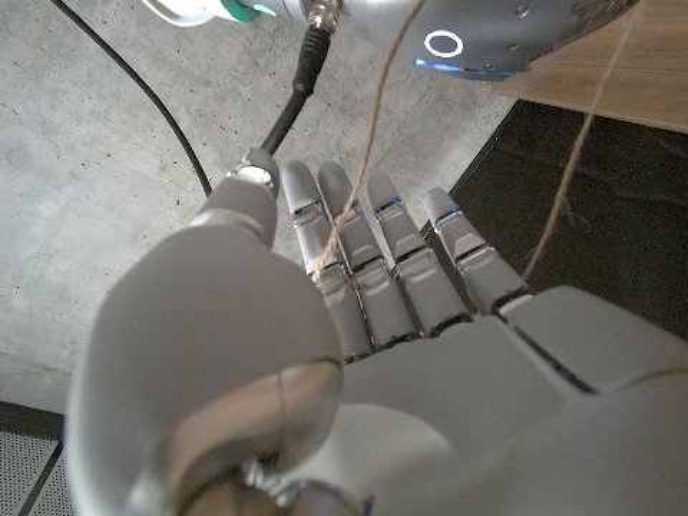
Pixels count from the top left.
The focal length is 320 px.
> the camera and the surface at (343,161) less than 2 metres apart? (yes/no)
Yes.
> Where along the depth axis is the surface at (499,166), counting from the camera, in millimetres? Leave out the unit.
776
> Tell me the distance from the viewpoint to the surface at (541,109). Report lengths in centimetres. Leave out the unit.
74.3
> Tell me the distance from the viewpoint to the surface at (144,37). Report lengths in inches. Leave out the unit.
26.8
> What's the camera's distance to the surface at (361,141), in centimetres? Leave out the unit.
85.4
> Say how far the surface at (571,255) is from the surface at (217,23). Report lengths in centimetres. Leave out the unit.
79.9
